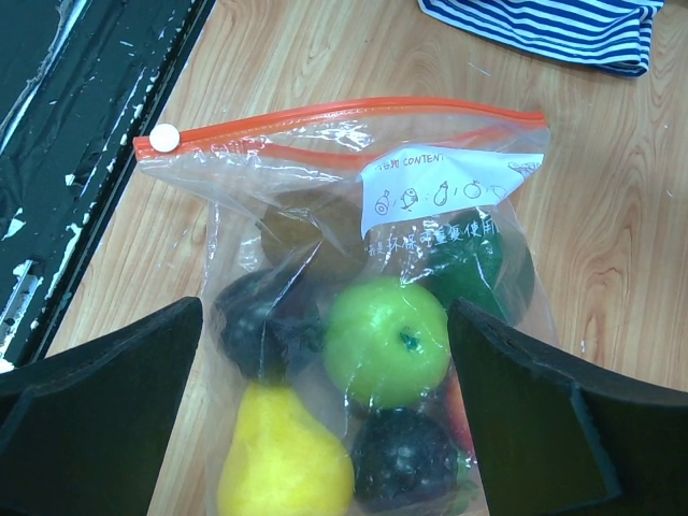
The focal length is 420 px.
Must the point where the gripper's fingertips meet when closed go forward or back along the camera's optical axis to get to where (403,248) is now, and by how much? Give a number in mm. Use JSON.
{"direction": "forward", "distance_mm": 77}

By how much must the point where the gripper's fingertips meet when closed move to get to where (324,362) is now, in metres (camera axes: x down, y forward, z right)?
(0.040, 0.084, -0.003)

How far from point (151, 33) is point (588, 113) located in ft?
1.179

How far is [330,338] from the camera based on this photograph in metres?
0.230

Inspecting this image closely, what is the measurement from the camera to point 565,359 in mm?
92

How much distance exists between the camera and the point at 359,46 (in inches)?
12.88

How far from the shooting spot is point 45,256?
25.8 cm

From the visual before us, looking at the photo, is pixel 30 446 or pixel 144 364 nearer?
pixel 30 446

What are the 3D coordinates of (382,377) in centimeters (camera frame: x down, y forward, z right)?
(6.4, 21.9, 2.2)

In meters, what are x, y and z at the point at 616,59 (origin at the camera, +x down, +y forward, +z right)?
(-0.164, 0.347, 0.231)

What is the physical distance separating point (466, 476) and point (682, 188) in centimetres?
32.6

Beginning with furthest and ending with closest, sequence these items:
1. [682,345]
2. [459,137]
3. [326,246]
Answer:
[682,345], [459,137], [326,246]

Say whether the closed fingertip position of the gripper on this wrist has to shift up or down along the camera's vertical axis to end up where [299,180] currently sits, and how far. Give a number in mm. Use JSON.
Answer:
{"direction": "up", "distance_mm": 60}

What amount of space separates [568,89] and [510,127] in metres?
0.144

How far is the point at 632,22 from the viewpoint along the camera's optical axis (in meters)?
0.347

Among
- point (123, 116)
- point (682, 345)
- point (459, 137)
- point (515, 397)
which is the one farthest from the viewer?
point (682, 345)

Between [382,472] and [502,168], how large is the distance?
0.607 feet

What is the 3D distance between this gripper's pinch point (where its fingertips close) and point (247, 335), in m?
0.085

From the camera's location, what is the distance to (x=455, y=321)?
143 millimetres

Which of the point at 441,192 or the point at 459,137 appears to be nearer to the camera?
the point at 441,192

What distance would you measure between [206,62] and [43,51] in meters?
0.104

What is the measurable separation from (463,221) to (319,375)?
115mm

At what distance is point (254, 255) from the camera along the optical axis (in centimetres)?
28.2

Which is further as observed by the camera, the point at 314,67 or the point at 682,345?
the point at 682,345

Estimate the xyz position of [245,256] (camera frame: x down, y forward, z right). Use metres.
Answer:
(0.001, 0.282, -0.064)

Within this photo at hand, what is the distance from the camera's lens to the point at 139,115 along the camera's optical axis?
28.5 centimetres

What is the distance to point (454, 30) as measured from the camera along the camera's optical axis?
1.141 feet
